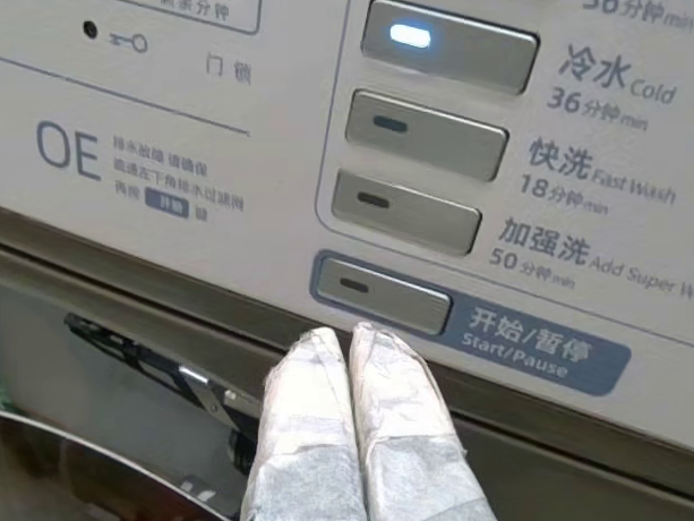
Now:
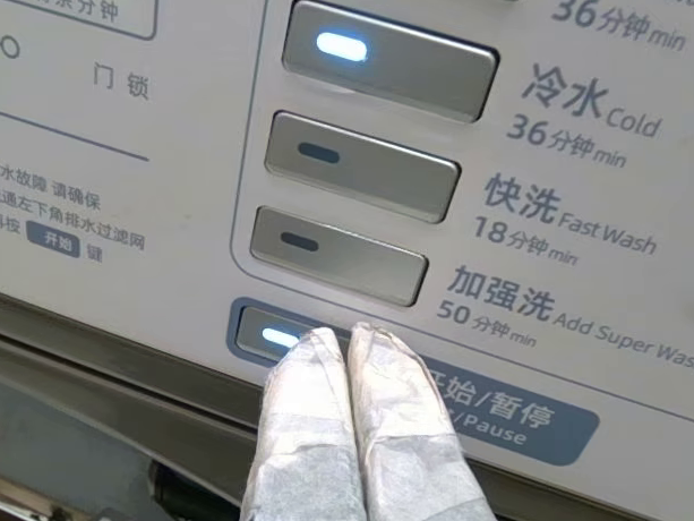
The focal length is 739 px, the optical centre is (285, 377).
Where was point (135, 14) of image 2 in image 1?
[242, 13]
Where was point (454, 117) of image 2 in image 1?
[503, 91]
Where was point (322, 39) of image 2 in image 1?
[394, 30]
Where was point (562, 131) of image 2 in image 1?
[593, 101]
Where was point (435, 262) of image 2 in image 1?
[487, 215]
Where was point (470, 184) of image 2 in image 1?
[516, 147]
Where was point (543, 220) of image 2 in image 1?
[579, 176]
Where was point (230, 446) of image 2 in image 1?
hidden
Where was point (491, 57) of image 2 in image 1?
[533, 40]
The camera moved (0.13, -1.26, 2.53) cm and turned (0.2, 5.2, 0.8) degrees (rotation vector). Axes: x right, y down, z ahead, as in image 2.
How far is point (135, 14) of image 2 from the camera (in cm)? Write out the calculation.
Same point in image 1: (242, 13)
Lens distortion: small
Without the rotation = (242, 13) rotated by (-0.2, -5.2, -0.8) degrees = (169, 14)
Parallax in x = 169 - 135 = 34 px
Pixels from centre = 169 - 285 = -116 px
Depth = (focal length * move right - pixels from centre * move ahead) / parallax = (739 * 0.13 - (-116) * 2.53) / 34 = (96.07 - (-293.48)) / 34 = 389.55 / 34 = 11.5 cm
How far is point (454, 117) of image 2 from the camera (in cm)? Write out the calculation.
Same point in image 1: (503, 91)
Lens distortion: small
Without the rotation = (503, 91) rotated by (-0.2, -5.2, -0.8) degrees = (428, 98)
Parallax in x = 428 - 454 = -26 px
Pixels from centre = 428 - 285 = 143 px
Depth = (focal length * move right - pixels from centre * move ahead) / parallax = (739 * 0.13 - 143 * 2.53) / (-26) = (96.07 - 361.79) / (-26) = -265.72 / (-26) = 10.2 cm
